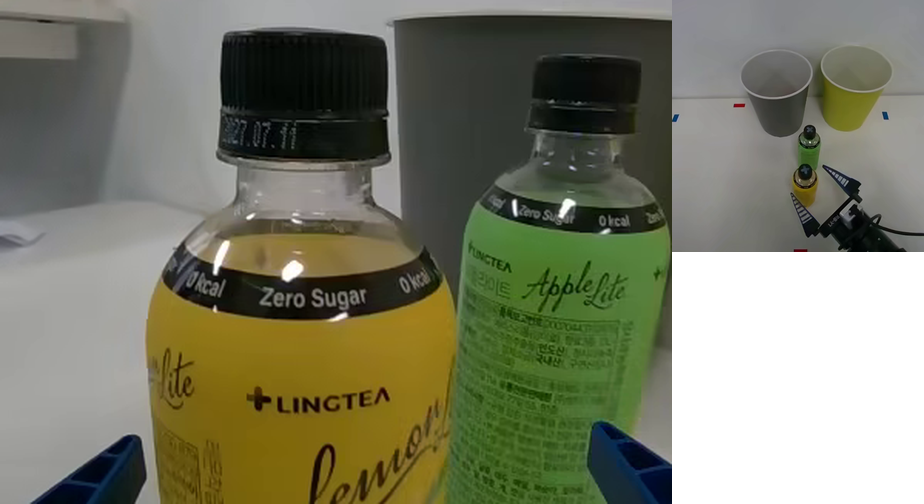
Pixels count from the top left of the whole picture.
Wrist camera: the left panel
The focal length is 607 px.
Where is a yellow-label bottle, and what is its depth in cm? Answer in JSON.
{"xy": [301, 471], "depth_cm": 10.3}
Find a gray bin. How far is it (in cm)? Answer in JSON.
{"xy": [463, 114], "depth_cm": 31.6}
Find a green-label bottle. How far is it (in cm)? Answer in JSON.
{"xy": [557, 393], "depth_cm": 17.7}
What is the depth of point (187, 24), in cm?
67.5
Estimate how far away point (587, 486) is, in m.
0.188
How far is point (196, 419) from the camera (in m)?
0.104
